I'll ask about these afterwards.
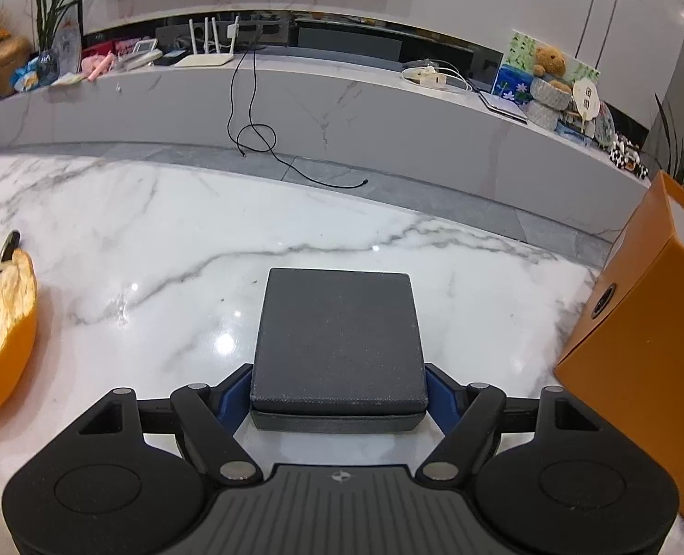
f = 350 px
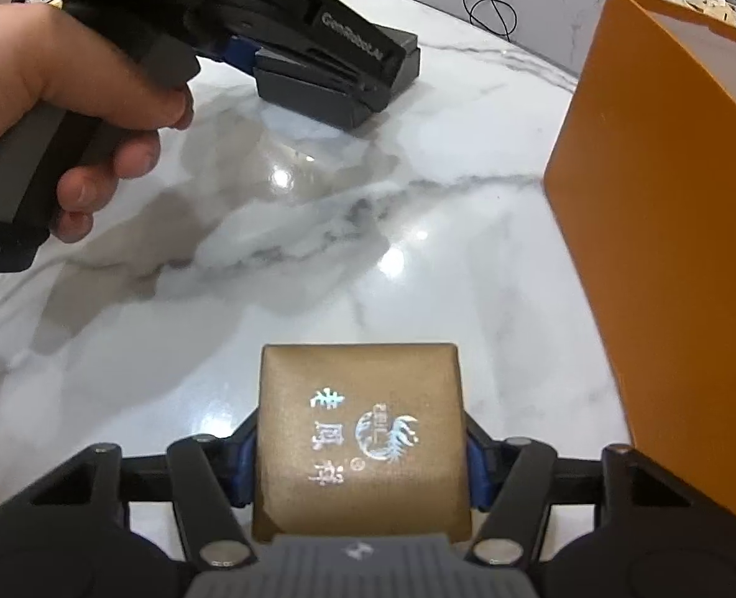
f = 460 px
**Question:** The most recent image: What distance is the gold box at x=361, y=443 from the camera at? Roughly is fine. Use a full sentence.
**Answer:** The gold box at x=361, y=443 is at a depth of 109 millimetres.

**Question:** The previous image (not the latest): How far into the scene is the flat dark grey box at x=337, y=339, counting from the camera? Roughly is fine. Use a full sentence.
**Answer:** The depth of the flat dark grey box at x=337, y=339 is 126 millimetres.

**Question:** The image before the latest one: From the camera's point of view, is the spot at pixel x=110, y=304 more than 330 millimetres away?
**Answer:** nope

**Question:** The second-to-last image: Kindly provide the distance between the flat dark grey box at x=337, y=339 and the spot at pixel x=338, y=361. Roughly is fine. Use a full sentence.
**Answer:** The real-world distance between the flat dark grey box at x=337, y=339 and the spot at pixel x=338, y=361 is approximately 9 millimetres.

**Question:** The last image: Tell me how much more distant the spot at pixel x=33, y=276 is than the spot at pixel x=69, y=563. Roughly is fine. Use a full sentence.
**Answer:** The depth offset of the spot at pixel x=33, y=276 relative to the spot at pixel x=69, y=563 is 160 millimetres.

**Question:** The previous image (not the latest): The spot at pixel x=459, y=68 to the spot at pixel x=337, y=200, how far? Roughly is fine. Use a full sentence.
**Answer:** distance from the spot at pixel x=459, y=68 to the spot at pixel x=337, y=200 is roughly 1300 millimetres

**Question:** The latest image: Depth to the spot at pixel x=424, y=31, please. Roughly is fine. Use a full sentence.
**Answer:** Measured from the camera, the spot at pixel x=424, y=31 is 333 millimetres away.

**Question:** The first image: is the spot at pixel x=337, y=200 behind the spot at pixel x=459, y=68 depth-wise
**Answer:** nope

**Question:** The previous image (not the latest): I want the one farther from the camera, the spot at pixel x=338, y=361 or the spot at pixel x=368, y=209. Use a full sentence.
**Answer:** For the spot at pixel x=338, y=361 versus the spot at pixel x=368, y=209, the deeper object is the spot at pixel x=368, y=209.

